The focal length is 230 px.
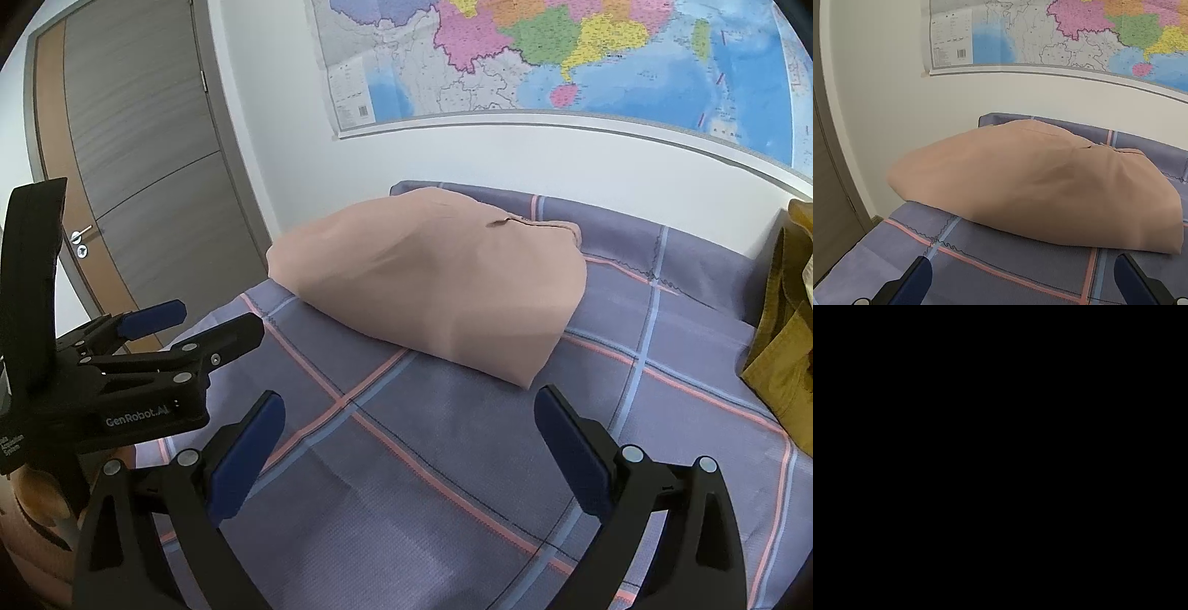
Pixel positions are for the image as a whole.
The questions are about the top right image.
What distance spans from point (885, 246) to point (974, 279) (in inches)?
4.58

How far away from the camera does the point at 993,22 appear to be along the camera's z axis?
42.6cm

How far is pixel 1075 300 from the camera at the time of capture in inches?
6.05

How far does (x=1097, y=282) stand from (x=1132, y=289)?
117mm

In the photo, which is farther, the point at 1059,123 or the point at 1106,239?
the point at 1059,123

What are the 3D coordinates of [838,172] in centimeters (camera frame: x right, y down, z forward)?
(-85.3, 6.2, 94.5)

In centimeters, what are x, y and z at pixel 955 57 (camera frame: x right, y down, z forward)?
(-11.2, -23.4, 50.6)

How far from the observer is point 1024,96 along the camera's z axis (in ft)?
1.514

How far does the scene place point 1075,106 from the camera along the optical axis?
1.364ft

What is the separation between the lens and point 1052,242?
215mm

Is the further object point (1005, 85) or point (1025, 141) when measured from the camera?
point (1005, 85)

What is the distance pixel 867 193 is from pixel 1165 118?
1.372 metres

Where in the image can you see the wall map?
[1094, 6]

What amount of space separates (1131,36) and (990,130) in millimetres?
309

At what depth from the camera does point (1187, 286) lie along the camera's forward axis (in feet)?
0.447

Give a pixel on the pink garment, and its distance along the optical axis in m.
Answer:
[1036,190], 0.247 m

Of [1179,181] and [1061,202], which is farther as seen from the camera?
[1179,181]

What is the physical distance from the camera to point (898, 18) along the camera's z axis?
1.762ft

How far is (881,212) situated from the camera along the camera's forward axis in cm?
113.6
